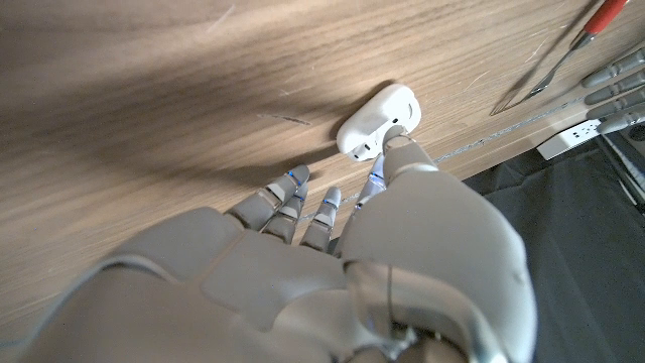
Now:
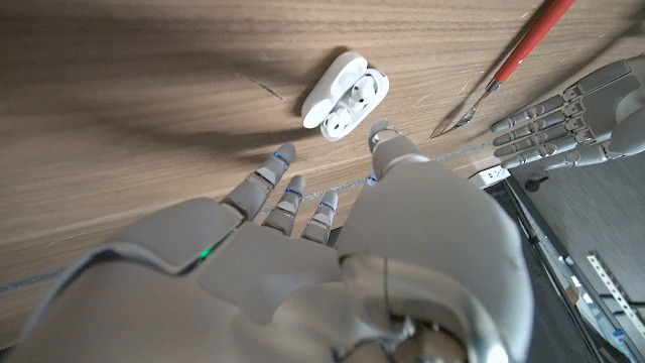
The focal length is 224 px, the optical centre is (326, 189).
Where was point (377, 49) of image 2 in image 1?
[412, 47]
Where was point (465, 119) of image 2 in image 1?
[540, 85]
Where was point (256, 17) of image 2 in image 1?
[267, 59]
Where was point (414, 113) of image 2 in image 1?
[467, 96]
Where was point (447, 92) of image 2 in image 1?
[512, 63]
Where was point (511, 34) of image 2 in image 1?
out of view
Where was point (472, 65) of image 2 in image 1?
[547, 23]
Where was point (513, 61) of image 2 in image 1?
[615, 3]
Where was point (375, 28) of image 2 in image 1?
[407, 25]
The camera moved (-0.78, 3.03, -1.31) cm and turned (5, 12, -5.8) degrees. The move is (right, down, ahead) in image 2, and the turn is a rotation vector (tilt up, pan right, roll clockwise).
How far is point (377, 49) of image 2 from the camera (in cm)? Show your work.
Match in image 1: (412, 47)
Lens distortion: small, but non-square pixels can throw off triangulation
Estimated depth ~ 15.9 cm
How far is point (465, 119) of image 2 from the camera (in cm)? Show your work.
Match in image 1: (540, 85)
Lens distortion: small, but non-square pixels can throw off triangulation
Estimated depth ~ 32.3 cm
